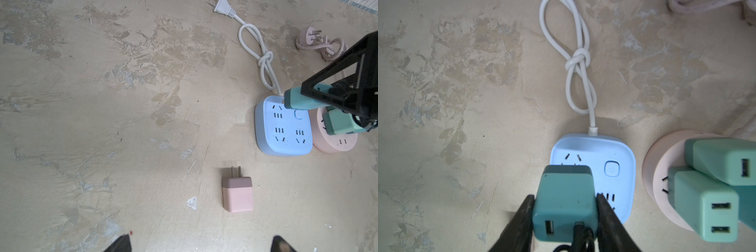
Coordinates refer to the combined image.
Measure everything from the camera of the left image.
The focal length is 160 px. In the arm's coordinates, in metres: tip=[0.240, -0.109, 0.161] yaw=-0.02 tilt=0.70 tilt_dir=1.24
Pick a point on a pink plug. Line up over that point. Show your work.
Pink plug: pixel (238, 194)
Spot straight below the gripper: (173, 191)
Error right in the image ~ 0.091 m
Error up in the image ~ -0.003 m
Image right, in the arm's axes = (cos(yaw), sin(yaw)) = (cos(-0.02), sin(-0.02)) = (1.000, -0.020)
Image up, in the arm's axes = (-sin(yaw), cos(yaw)) = (0.020, 1.000)
Move = error right * image right + error up * image up = 0.091 * (1.000, -0.020) + (-0.003) * (0.020, 1.000) = (0.091, -0.005) m
New position = tip + move = (0.240, -0.109) + (0.091, -0.005) = (0.331, -0.114) m
Distance to move = sqrt(0.091**2 + (-0.005)**2) = 0.091 m
Lined up already (within 0.02 m)? 0.091 >= 0.02, so no
